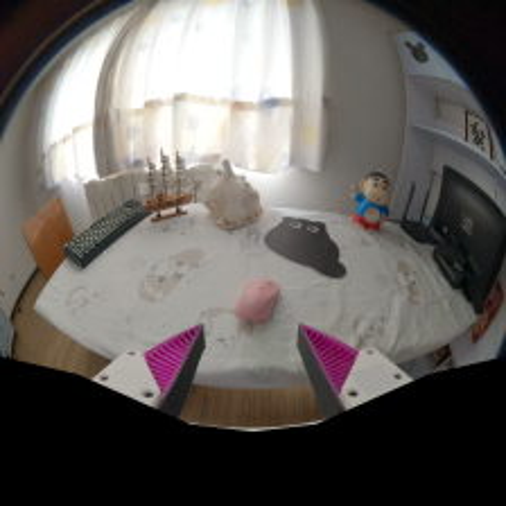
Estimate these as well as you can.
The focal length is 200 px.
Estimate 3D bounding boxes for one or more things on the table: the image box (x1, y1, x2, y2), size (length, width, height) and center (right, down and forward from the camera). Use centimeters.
- pink computer mouse: [235, 278, 280, 323], [8.8, 6.1, 3.6], [1.2, 8.7, 36.0] cm

